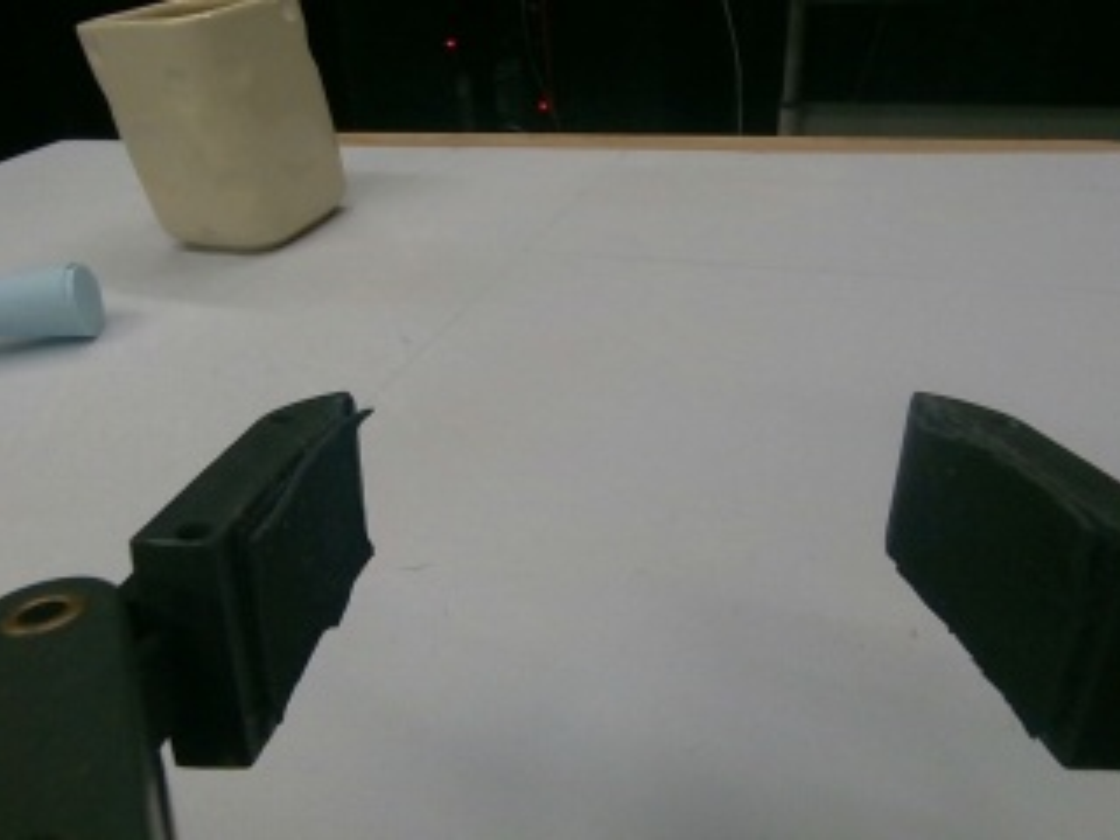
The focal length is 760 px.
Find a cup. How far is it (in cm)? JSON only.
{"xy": [204, 61], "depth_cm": 32.5}
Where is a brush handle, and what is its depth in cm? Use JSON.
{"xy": [33, 306], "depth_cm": 30.2}
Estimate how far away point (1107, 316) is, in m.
0.25
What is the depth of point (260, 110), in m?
0.35
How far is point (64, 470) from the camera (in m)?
0.24
